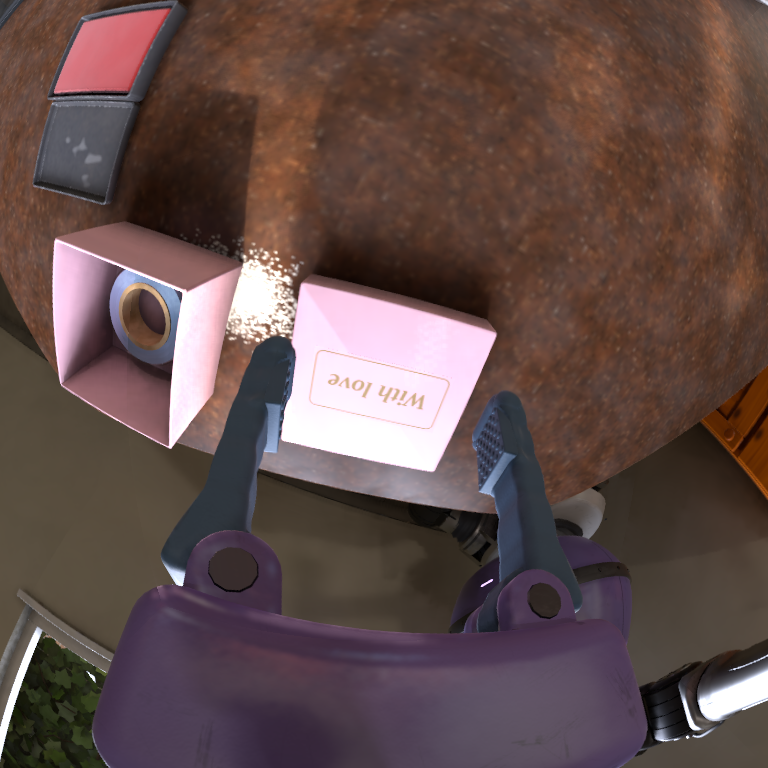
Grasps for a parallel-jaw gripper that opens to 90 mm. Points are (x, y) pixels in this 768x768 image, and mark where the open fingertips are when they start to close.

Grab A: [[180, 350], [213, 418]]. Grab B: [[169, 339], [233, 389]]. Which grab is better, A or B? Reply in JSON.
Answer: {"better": "B", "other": "slips"}

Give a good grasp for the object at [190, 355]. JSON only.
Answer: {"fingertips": [[151, 281], [166, 220]]}

